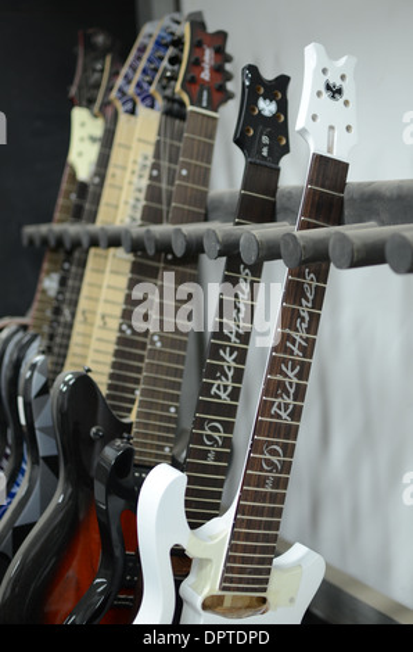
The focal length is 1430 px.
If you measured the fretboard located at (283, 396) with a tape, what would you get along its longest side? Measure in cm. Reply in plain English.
I'd put the fretboard located at (283, 396) at 47 cm.
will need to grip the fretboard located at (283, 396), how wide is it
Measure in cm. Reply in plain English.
Best guess: 5 cm.
